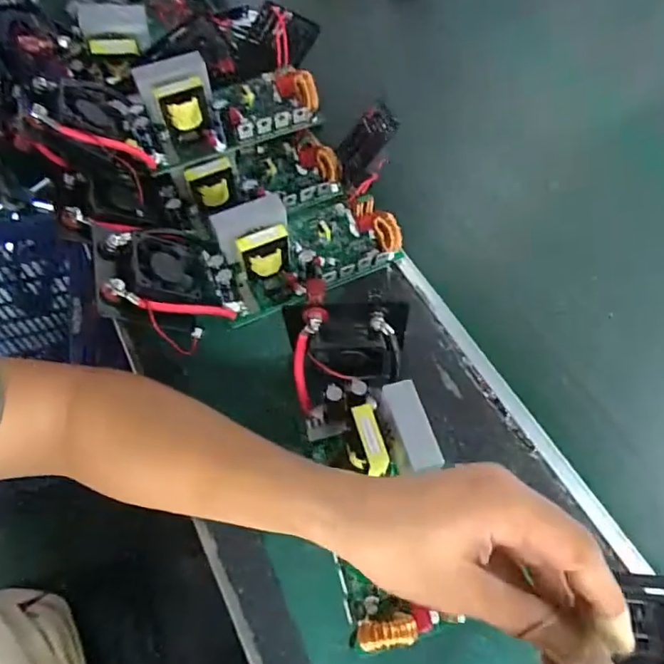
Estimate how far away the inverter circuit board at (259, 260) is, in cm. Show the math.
Edge pixels: (103, 302), (374, 234)
Real size ≈ 26.9 cm
Apparent size = √((374 - 103)² + (302 - 234)²) = 279 px
Focal length ≈ 530 px
Depth = focal length × real size / apparent size = 530 × 26.9 / 279 = 51.1 cm
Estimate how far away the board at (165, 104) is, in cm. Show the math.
Edge pixels: (53, 130), (311, 73)
Real size ≈ 27.1 cm
Apparent size = √((311 - 53)² + (130 - 73)²) = 264 px
Depth = focal length × real size / apparent size = 530 × 27.1 / 264 = 54.4 cm
